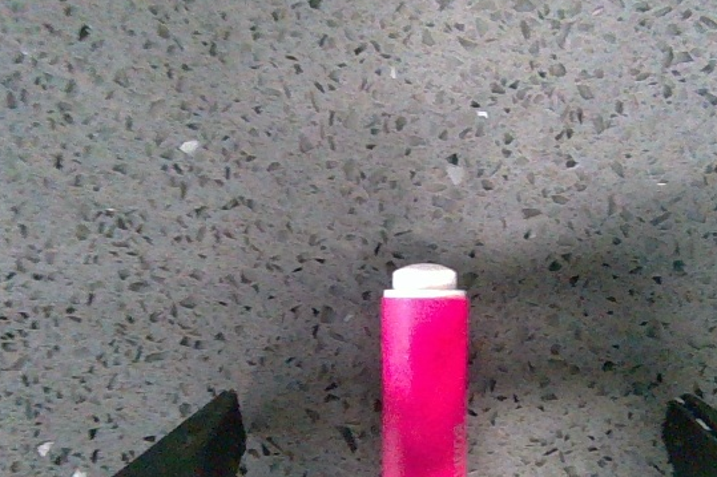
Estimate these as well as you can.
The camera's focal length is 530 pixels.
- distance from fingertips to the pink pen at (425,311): 2 cm
